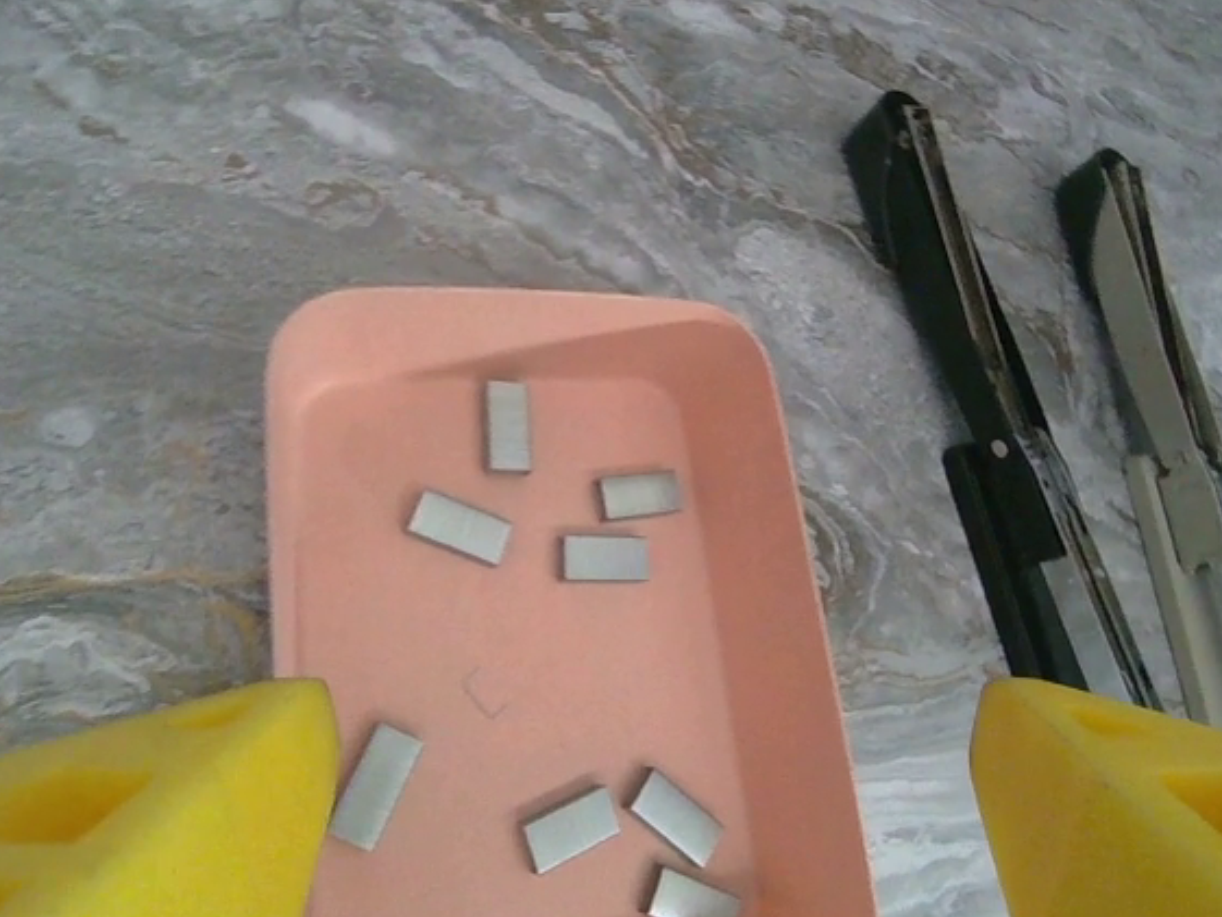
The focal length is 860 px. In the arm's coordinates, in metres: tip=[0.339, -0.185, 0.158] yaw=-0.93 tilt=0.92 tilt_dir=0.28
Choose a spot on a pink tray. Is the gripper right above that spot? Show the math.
Pink tray: at (541, 687)
Where the gripper would land: (421, 743)
Offset right in the picture ~ 0.031 m
Offset up in the picture ~ 0.015 m
Picture right, in the arm's axes = (cos(yaw), sin(yaw)) = (cos(-0.93), sin(-0.93)) = (0.598, -0.802)
Picture up, in the arm's axes = (-sin(yaw), cos(yaw)) = (0.802, 0.598)
Move = offset right * picture right + offset up * picture up = 0.031 * (0.598, -0.802) + 0.015 * (0.802, 0.598) = (0.031, -0.016) m
Target = tip + move = (0.339, -0.185) + (0.031, -0.016) = (0.370, -0.201) m
Distance to move = sqrt(0.031**2 + (-0.016)**2) = 0.035 m
Lined up (within 0.02 m)? 0.035 >= 0.02, so no
